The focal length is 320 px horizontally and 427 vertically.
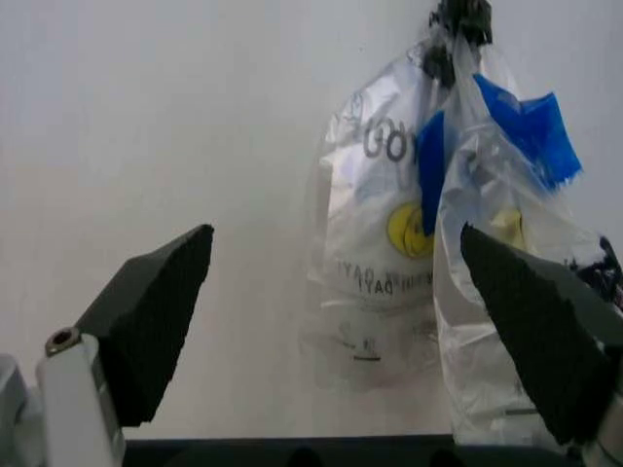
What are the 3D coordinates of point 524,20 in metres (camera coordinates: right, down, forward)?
(0.293, -0.221, 0.433)

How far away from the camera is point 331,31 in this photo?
418 mm

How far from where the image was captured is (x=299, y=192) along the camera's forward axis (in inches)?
18.32

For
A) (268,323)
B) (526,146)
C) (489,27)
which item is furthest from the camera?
(268,323)

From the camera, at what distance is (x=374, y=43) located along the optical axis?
1.392 ft

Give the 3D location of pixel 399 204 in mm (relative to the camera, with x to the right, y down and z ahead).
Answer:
(117, -30, 418)

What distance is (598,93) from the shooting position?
18.37 inches

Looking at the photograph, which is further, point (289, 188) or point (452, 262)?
point (289, 188)

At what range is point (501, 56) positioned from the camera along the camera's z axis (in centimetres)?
44.3

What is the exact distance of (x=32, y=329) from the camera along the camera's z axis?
492 millimetres

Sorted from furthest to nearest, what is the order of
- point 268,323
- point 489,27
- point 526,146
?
point 268,323
point 489,27
point 526,146

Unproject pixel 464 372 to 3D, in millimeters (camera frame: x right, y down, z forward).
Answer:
(157, 106, 323)

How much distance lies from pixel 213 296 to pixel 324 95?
0.926 feet

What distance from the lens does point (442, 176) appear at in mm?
429

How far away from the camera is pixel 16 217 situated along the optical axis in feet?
1.47

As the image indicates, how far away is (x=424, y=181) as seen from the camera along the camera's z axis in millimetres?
422

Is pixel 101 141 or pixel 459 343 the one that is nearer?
pixel 459 343

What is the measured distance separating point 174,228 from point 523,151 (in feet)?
1.46

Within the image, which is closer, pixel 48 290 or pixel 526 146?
pixel 526 146

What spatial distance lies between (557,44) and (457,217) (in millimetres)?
286

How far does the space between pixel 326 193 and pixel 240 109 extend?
5.75 inches

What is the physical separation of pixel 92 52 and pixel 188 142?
143mm

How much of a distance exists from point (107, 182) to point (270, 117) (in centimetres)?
24.2
